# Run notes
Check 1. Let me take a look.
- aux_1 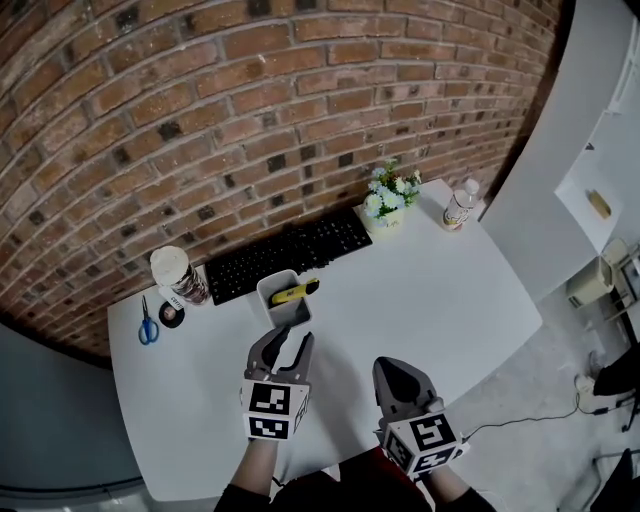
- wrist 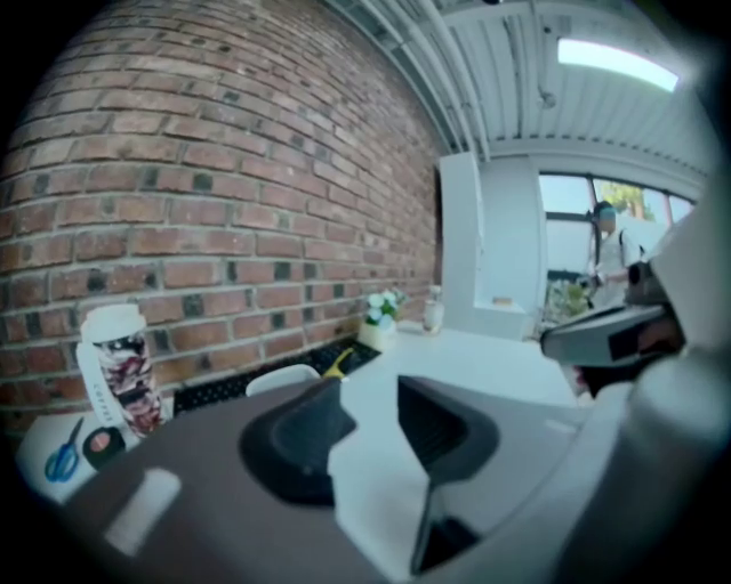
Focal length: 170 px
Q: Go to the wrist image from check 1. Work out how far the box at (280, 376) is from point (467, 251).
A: 122.7 centimetres.
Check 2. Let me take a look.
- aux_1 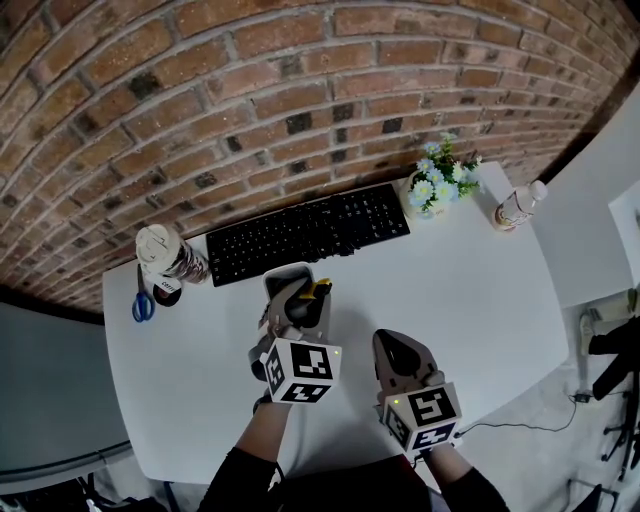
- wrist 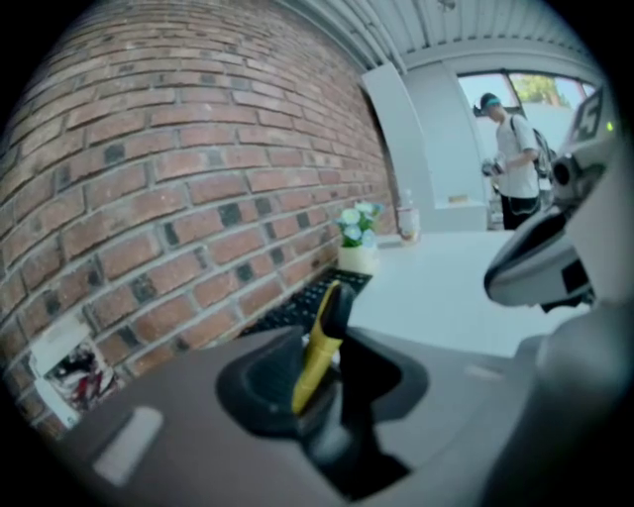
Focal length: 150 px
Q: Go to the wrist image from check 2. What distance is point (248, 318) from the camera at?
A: 27.9 centimetres.
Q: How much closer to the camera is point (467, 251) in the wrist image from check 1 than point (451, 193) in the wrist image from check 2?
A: 43.2 centimetres.
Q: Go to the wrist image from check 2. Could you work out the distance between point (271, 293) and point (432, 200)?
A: 111.1 centimetres.
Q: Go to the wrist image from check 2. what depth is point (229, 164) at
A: 24.5 centimetres.
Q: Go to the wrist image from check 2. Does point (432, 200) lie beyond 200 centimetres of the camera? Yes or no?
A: No.
